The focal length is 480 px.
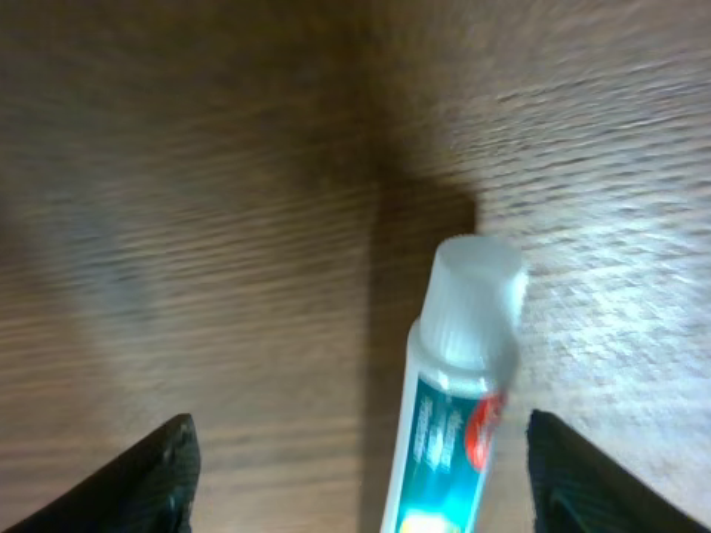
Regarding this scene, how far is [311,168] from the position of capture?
0.298ft

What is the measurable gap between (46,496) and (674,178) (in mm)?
191

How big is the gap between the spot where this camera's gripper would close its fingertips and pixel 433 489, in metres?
0.026

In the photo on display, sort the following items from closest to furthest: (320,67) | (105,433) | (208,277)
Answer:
(320,67)
(208,277)
(105,433)

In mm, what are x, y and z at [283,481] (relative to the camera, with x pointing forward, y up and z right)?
(139, -63, -21)

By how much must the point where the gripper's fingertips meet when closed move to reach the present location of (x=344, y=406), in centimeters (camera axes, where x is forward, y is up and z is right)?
(2.8, -0.1, -0.2)

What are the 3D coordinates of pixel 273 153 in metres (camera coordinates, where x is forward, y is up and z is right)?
(0.090, 0.021, -0.015)

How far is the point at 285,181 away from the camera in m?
0.092

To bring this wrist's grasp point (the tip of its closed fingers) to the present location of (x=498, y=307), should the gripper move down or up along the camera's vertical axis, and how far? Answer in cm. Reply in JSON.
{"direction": "up", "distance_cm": 2.8}

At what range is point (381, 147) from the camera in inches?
3.47

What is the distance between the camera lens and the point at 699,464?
0.416ft

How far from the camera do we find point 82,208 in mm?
98

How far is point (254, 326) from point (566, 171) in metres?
0.073

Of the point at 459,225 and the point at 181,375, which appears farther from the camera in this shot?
the point at 181,375

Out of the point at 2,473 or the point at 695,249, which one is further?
the point at 2,473

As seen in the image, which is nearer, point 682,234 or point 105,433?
point 682,234

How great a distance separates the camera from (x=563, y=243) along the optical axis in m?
0.096

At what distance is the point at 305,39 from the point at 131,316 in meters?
0.074

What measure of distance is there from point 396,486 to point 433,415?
31 millimetres

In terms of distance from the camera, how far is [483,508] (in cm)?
14.1

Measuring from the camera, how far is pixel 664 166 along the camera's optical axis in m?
0.087

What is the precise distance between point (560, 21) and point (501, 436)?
0.318ft

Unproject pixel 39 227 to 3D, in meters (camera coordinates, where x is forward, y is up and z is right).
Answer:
(0.100, 0.008, -0.067)

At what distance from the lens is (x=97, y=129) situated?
8.9 cm

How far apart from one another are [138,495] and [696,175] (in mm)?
109

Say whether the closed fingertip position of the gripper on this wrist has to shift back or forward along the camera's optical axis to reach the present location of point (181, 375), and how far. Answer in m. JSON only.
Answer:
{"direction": "forward", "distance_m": 0.025}

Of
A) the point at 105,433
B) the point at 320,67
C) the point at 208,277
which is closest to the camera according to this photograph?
the point at 320,67
